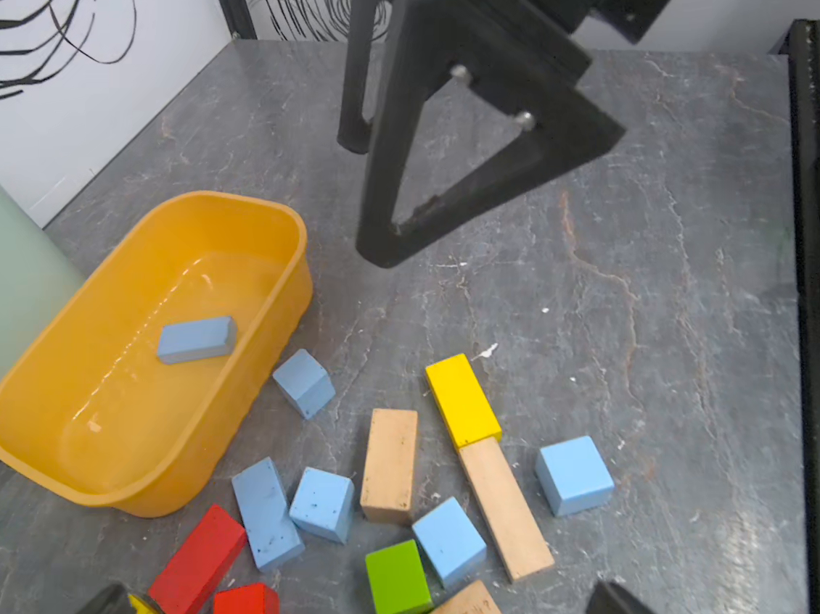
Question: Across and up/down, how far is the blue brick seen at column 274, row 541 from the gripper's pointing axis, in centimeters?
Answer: left: 5.2 cm, down: 16.1 cm

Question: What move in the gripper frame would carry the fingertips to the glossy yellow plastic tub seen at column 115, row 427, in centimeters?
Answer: left: 19.1 cm, down: 15.5 cm, forward: 24.0 cm

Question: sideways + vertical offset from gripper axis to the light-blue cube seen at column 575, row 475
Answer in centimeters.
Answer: right: 12.0 cm, down: 10.9 cm

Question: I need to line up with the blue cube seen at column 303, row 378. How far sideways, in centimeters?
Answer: left: 4.0 cm

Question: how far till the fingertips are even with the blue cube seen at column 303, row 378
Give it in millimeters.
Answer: 225 mm

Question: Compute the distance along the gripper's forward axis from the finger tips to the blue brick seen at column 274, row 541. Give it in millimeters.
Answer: 145 mm

